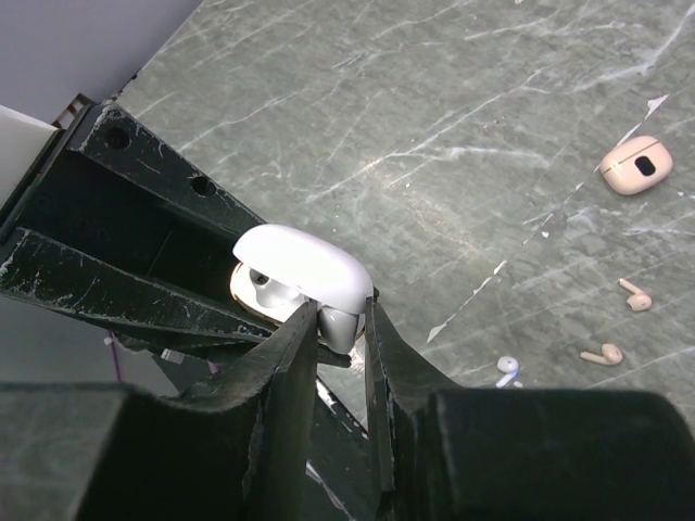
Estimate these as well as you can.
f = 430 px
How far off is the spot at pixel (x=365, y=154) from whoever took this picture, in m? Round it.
The spot at pixel (x=365, y=154) sits about 0.46 m away.
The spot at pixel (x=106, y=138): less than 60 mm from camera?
No
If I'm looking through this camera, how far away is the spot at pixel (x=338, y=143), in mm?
Looks like 473 mm.
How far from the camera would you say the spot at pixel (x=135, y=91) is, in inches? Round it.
Somewhere near 22 in.
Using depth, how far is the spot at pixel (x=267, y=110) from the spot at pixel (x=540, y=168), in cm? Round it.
Around 31 cm.
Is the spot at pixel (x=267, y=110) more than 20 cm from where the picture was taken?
Yes
